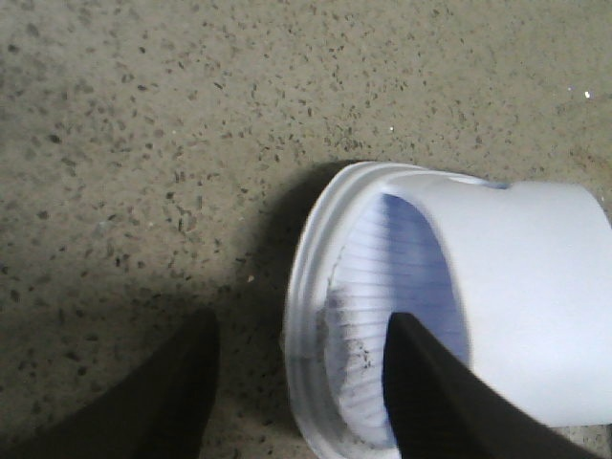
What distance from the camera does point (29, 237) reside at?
11.1cm

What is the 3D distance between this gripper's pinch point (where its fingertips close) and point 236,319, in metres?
0.031

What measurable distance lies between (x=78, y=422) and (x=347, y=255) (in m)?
0.087

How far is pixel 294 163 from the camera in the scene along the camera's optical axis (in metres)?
0.163

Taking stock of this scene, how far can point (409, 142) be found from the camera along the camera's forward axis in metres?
0.204

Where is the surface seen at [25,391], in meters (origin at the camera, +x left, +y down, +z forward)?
(0.062, 0.040, 0.106)

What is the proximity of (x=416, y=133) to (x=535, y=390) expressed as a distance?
11.1cm

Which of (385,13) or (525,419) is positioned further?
(385,13)

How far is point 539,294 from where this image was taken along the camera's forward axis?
153 millimetres

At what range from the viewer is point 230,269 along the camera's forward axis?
14.2cm

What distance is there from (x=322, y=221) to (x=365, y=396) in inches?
2.00

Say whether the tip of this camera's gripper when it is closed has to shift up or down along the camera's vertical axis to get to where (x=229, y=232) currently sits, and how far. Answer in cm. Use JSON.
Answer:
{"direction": "up", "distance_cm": 2.6}

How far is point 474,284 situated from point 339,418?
55mm

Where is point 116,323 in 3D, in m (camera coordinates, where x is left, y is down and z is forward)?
(0.048, 0.028, 0.119)

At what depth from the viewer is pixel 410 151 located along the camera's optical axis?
8.01 inches

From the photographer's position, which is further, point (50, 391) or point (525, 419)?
point (50, 391)

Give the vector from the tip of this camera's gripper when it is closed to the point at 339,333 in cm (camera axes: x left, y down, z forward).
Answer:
(-1.0, 0.2, 1.8)

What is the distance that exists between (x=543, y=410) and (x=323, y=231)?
0.091 m

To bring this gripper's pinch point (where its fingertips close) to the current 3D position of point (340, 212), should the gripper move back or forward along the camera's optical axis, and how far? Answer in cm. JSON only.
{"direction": "forward", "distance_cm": 2.3}

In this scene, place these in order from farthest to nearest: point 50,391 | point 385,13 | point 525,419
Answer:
point 385,13 > point 50,391 > point 525,419

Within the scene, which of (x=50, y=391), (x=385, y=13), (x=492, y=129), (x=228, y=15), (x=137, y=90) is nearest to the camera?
(x=50, y=391)

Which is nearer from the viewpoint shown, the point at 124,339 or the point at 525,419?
the point at 525,419

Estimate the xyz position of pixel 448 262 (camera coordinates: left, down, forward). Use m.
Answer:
(-0.043, 0.016, 0.142)

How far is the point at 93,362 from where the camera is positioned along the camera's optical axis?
11.5cm

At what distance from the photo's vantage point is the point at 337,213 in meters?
0.138

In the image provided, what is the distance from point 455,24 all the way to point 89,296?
0.214 metres

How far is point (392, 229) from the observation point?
5.97 inches
